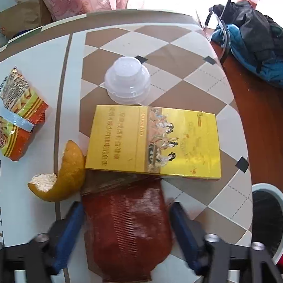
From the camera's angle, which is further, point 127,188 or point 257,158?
point 257,158

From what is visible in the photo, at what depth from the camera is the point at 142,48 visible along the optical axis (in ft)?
0.561

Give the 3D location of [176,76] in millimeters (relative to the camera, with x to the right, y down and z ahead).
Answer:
(36, -65, 158)

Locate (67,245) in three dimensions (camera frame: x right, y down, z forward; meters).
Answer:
(-0.039, 0.055, 0.071)

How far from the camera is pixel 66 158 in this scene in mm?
101

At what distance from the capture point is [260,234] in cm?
34.0

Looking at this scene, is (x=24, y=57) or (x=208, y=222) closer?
(x=208, y=222)

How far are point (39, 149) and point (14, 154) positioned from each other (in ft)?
0.084

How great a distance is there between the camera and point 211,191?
12.4 cm

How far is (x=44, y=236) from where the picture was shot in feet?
0.215

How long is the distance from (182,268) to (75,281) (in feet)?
0.307

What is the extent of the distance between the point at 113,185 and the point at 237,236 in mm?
119

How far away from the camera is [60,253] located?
6.1 cm

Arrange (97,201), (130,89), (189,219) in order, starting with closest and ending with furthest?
(189,219) < (97,201) < (130,89)

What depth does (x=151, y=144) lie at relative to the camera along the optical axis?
122 millimetres

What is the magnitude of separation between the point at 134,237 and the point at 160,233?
1.8 cm

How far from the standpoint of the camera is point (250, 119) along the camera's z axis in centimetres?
63.7
